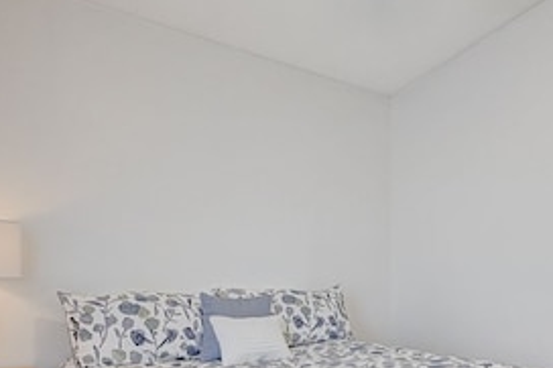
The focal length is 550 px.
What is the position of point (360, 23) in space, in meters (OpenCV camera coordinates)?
(0.54, -0.96, 3.50)

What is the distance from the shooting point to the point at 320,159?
4011mm

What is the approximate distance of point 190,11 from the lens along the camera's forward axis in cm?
337

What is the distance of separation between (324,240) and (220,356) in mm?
1394

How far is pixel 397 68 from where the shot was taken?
13.2ft

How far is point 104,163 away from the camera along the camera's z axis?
3.22 meters

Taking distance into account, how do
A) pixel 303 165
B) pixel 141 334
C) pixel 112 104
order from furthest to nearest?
pixel 303 165 > pixel 112 104 > pixel 141 334

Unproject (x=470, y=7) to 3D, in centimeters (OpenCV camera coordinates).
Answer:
(120, -108, 337)

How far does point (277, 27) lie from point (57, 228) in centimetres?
166

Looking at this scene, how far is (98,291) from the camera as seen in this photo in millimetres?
3112

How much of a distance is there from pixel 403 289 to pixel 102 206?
220 cm

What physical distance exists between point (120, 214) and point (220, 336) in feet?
2.97

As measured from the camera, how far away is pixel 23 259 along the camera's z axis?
296 cm

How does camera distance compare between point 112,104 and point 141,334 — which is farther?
point 112,104

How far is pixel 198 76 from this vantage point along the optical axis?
357 cm

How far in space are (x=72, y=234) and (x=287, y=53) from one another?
5.65ft

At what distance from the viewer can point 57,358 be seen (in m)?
2.95

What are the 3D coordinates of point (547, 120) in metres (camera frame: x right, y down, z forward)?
(1.66, -0.40, 3.19)

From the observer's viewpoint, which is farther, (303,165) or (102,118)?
(303,165)

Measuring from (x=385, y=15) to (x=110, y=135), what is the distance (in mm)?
1708

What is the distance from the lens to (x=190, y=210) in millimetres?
3439

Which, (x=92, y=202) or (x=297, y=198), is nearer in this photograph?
(x=92, y=202)

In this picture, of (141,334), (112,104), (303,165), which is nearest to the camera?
(141,334)
